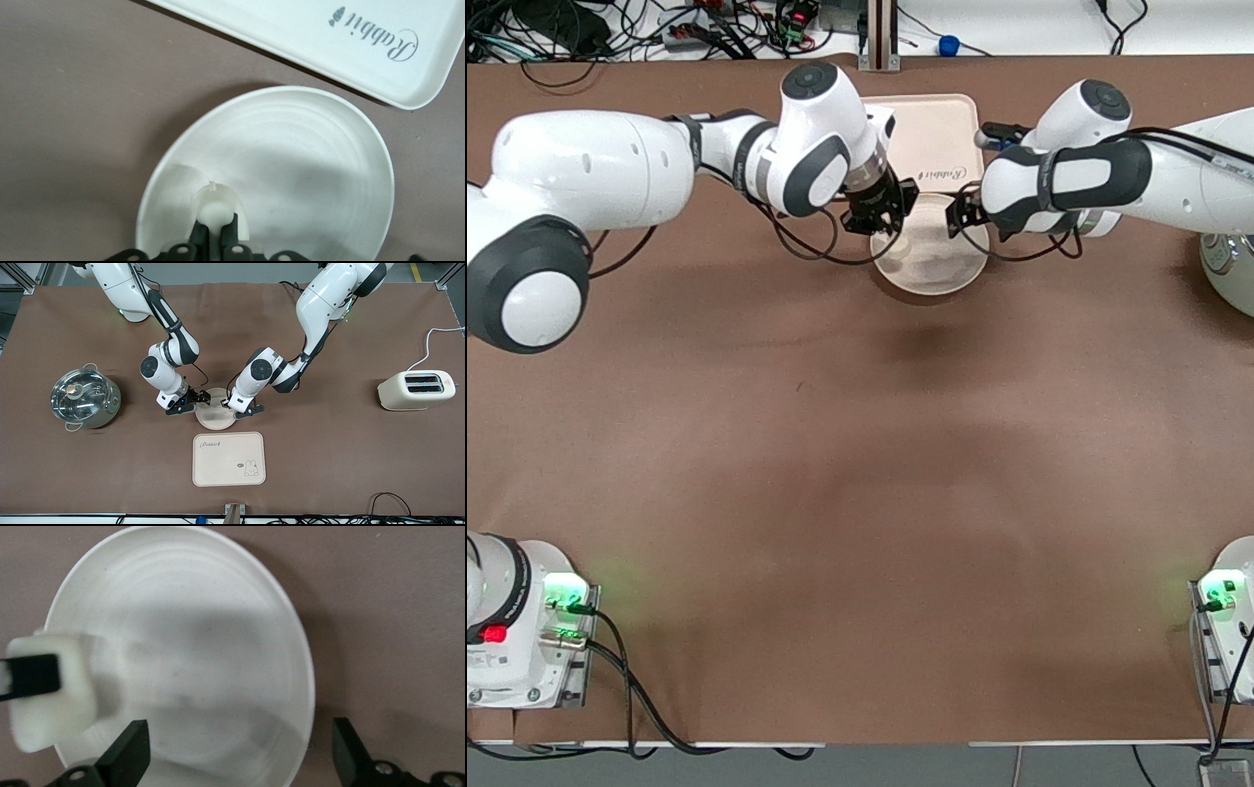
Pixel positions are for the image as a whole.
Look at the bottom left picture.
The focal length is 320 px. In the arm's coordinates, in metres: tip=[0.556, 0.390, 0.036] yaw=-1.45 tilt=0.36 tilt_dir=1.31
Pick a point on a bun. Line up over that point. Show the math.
Bun: at (48, 699)
Going straight down, the gripper lands at: (258, 709)
Gap right in the image ≈ -0.128 m
Gap up in the image ≈ 0.005 m
Image right, in the arm's axes = (cos(yaw), sin(yaw)) = (cos(-1.45), sin(-1.45)) = (0.121, -0.993)
Image up, in the arm's axes = (-sin(yaw), cos(yaw)) = (0.993, 0.121)
Move = gap right × image right + gap up × image up = -0.128 × (0.121, -0.993) + 0.005 × (0.993, 0.121) = (-0.011, 0.128) m
Goal = tip + move = (0.556, 0.390) + (-0.011, 0.128) = (0.545, 0.518) m
Distance to move = √((-0.011)² + 0.128²) = 0.128 m
Already lined up (within 0.02 m)? 0.128 ≥ 0.02, so no
